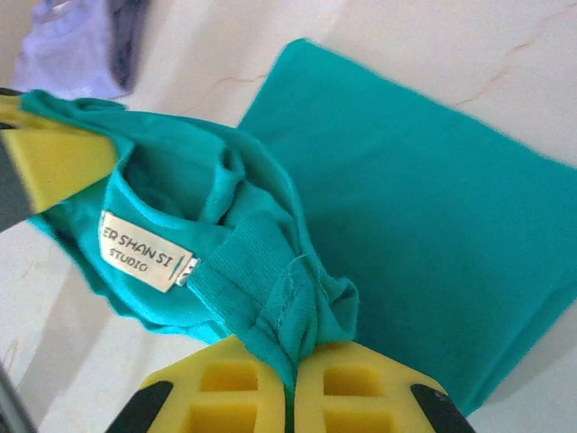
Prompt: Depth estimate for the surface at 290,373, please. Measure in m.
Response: about 0.069 metres

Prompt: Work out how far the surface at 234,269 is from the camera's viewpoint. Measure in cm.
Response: about 8.2 centimetres

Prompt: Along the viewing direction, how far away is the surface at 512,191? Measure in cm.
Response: about 16.9 centimetres

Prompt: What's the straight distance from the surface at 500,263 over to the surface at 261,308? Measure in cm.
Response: about 13.8 centimetres

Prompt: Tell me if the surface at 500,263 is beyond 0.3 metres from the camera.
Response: no

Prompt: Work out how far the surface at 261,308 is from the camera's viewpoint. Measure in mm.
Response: about 79 millimetres

